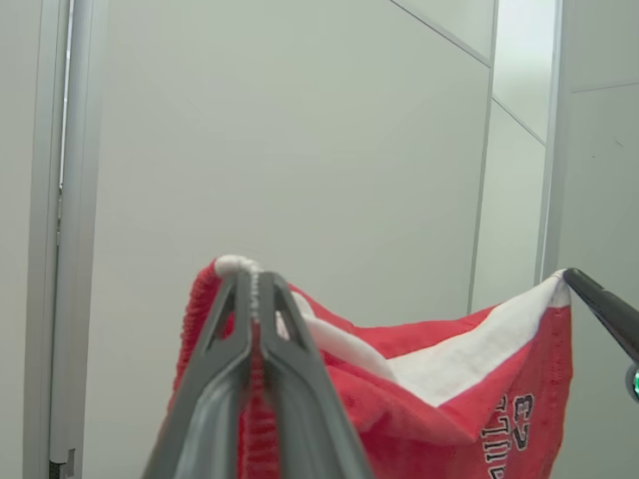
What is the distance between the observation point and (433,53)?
0.90m

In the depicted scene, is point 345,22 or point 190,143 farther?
point 345,22

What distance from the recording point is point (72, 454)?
1.505 ft

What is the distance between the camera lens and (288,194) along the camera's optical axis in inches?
26.36

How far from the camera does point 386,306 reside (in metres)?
0.86

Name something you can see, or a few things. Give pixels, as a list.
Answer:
- red garment (454,417)

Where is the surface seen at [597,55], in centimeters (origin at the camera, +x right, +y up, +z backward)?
(60.6, 40.4, -100.1)

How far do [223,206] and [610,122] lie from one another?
87.0 centimetres

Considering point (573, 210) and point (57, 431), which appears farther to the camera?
point (573, 210)

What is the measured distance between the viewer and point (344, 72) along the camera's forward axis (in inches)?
29.09

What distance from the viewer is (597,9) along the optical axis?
100.7 cm

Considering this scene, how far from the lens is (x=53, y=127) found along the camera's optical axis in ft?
1.44

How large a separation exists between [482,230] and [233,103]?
722mm

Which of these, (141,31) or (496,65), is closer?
(141,31)

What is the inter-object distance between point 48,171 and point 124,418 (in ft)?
1.05

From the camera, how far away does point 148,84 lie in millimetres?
517

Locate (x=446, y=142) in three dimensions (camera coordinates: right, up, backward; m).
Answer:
(0.270, 0.208, -0.960)

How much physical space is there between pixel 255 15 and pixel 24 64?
32.0cm
